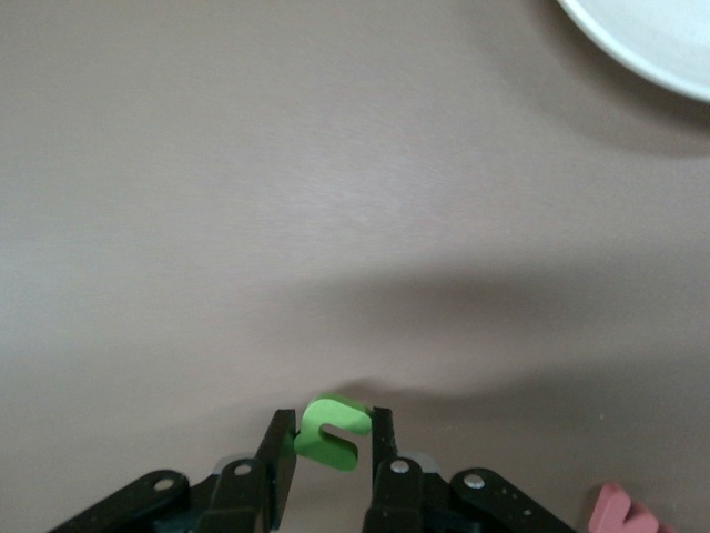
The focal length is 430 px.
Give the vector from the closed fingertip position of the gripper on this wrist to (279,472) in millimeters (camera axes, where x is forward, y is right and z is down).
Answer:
(-32, -14, 0)

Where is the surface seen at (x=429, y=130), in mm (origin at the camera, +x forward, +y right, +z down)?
(182, 30, -60)

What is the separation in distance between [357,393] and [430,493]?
0.270ft

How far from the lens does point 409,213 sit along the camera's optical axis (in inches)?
7.29

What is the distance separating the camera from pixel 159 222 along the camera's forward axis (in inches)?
7.84

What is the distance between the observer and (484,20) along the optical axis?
0.18 meters

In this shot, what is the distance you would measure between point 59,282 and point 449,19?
0.22 metres

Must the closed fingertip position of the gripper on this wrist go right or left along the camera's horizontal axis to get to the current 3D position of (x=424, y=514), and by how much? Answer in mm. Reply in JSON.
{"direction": "right", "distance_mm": 27}

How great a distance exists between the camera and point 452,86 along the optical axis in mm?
180

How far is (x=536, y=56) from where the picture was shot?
0.17 meters

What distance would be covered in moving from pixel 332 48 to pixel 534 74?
85mm

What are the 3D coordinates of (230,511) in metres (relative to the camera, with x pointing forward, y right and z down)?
(0.092, -0.028, 0.052)

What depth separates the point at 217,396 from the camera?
0.20 meters

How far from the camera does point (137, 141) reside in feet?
0.65

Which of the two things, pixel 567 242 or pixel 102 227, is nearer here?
pixel 567 242

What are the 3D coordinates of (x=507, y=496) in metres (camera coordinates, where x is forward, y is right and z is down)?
(0.103, 0.036, 0.054)

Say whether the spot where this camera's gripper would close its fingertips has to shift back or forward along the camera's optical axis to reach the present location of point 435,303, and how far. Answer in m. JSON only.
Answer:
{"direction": "forward", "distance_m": 0.022}

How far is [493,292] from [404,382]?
5.5cm

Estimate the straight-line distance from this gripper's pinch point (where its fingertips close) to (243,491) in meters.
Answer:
0.06

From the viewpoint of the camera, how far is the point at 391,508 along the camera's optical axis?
0.09 metres

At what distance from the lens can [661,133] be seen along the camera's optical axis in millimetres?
171

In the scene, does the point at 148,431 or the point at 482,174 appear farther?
the point at 148,431

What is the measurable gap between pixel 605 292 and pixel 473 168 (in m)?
0.07

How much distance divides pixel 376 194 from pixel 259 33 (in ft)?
0.29
